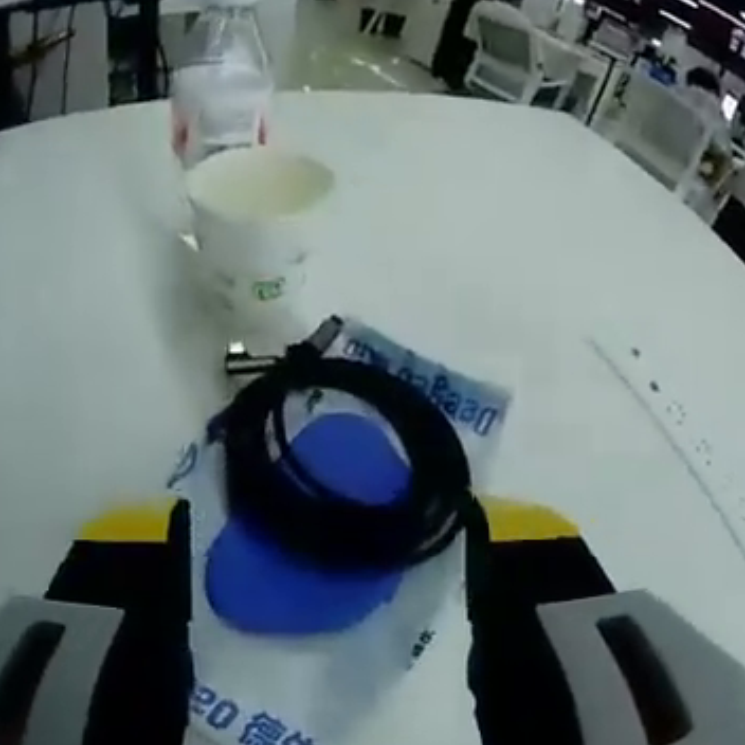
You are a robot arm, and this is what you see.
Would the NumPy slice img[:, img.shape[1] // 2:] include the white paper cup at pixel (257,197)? No
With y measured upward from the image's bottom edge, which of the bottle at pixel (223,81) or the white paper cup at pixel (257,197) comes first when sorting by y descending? The bottle
